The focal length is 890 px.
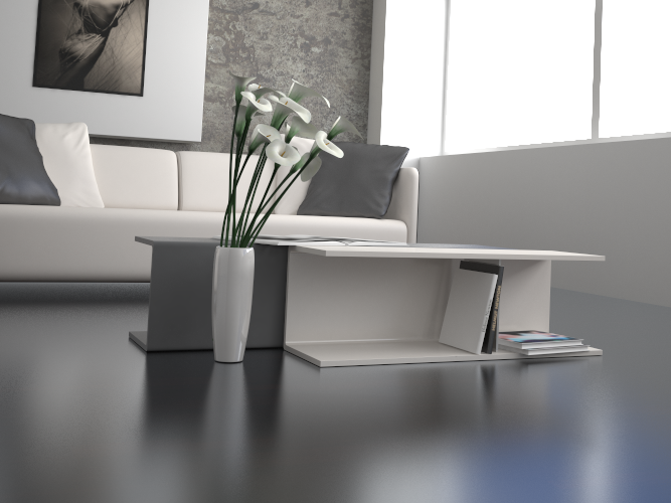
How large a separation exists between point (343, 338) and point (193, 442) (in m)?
1.16

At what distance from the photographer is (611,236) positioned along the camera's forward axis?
491 centimetres

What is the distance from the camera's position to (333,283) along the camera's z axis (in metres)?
2.76

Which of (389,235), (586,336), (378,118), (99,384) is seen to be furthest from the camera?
(378,118)

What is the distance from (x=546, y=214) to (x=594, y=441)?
3.88 meters

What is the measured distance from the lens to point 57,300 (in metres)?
3.78

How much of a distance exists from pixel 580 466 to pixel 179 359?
1255mm

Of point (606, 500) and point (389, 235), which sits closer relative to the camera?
point (606, 500)

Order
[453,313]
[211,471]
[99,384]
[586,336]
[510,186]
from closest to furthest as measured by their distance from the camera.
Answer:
[211,471]
[99,384]
[453,313]
[586,336]
[510,186]

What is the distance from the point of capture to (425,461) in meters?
1.59

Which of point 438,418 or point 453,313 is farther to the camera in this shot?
point 453,313

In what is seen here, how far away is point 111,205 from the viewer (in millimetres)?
4555

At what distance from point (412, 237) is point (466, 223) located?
6.38 ft

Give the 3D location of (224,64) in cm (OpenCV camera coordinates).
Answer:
(-87, -146, 689)

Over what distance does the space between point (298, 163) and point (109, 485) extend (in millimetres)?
1291

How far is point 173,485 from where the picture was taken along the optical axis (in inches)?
55.9

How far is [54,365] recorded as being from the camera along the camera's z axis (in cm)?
235

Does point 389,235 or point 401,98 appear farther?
point 401,98

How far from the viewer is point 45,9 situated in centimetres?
613

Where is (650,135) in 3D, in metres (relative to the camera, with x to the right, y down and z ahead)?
(1.79, -0.65, 4.90)

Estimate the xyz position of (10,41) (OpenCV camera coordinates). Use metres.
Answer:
(-2.22, -1.44, 6.08)

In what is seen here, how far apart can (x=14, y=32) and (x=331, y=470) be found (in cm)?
539

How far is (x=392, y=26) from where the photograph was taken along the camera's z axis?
23.2ft
